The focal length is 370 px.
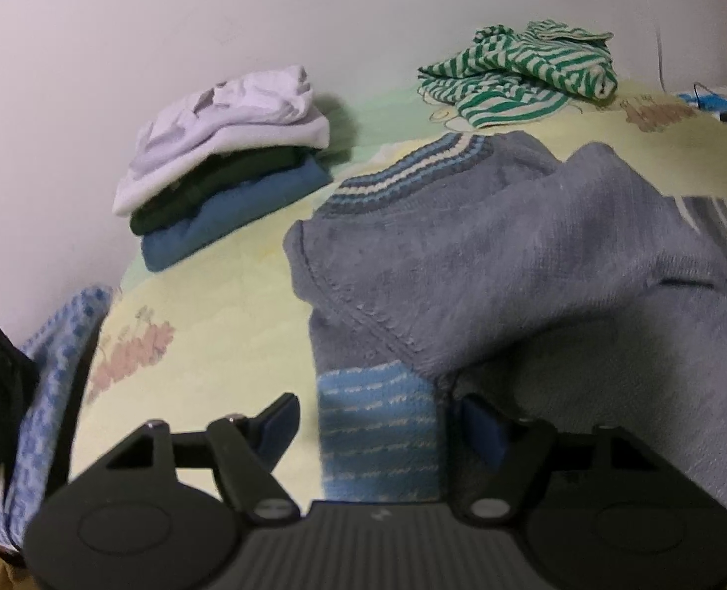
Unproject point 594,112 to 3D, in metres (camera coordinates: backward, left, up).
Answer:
(-0.313, -0.251, 0.208)

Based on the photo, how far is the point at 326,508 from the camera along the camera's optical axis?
0.058 meters

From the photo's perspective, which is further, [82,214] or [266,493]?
[82,214]

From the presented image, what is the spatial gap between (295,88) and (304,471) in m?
0.354

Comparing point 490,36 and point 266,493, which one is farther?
point 490,36

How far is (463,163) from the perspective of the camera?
0.280m

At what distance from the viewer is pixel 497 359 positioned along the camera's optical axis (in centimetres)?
15.0

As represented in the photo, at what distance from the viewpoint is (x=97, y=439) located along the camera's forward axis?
0.771 ft

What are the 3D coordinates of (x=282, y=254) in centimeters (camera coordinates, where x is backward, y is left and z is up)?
(-30.5, 6.8, 3.4)

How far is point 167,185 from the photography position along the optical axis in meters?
0.317

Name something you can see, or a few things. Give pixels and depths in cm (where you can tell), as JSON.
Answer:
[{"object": "crumpled green-and-white striped garment", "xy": [522, 67], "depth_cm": 37.1}, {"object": "grey knit sweater", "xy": [497, 260]}, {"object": "blue checked cloth", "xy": [52, 379]}, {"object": "yellow bedspread", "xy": [215, 319], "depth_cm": 27.8}]

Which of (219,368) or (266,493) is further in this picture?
(219,368)

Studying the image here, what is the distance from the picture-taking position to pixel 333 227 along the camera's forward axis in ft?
0.855

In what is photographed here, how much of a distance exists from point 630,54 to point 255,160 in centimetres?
82.1

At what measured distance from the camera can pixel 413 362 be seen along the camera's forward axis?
0.517 ft

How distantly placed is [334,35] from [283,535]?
595 millimetres

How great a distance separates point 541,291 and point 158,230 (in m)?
0.383

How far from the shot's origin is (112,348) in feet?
1.038
